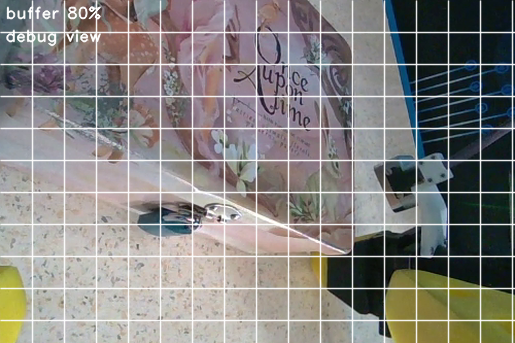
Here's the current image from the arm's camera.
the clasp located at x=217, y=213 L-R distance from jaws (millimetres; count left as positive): -7
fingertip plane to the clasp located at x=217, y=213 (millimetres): 101
